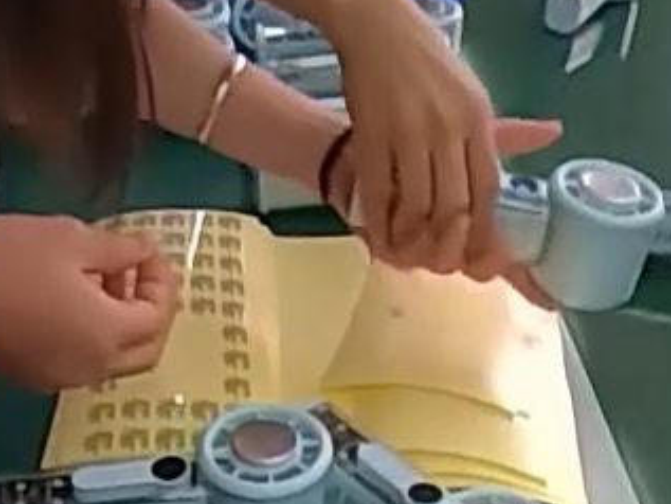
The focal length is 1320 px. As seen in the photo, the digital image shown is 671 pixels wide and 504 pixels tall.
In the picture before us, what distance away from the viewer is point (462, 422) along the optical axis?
0.671 m

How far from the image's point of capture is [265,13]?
0.977m

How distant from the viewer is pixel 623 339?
34.90 inches

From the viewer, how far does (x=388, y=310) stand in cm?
74.3

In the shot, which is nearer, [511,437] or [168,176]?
[511,437]

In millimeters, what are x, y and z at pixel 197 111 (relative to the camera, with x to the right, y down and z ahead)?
(-76, -77, 726)

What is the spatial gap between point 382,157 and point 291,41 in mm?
342

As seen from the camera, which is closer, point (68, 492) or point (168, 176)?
point (68, 492)

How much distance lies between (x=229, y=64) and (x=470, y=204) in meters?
0.161

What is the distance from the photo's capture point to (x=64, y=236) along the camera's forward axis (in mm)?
544

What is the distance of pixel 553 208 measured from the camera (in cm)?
66.5

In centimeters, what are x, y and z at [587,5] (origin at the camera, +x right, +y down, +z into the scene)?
(21.0, -20.6, 111.1)

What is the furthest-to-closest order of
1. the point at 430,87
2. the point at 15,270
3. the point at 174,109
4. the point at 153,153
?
the point at 153,153, the point at 174,109, the point at 430,87, the point at 15,270

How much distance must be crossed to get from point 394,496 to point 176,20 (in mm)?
308

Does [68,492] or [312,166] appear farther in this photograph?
[312,166]

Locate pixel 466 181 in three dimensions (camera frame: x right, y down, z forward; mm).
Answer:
(65, -35, 654)

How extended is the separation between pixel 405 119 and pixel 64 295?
7.84 inches

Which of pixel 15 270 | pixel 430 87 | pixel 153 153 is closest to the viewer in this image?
pixel 15 270

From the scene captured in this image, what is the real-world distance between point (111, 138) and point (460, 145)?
0.268m

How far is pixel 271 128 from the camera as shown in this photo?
720 mm

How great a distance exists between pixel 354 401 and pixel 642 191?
0.594 feet

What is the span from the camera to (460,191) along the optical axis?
658 millimetres

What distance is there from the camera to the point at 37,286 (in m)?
0.536
